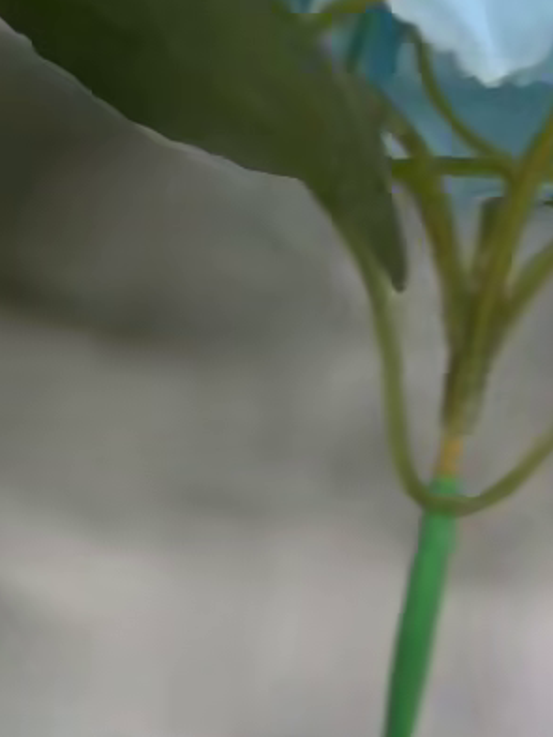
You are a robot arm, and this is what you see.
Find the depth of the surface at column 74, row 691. Approximately 4.3 inches.
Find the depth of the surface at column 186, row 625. Approximately 4.4 inches.
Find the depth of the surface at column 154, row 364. Approximately 4.5 inches.
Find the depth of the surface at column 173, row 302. Approximately 4.5 inches.
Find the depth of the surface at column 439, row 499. Approximately 4.5 inches.
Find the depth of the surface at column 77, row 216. Approximately 4.6 inches.
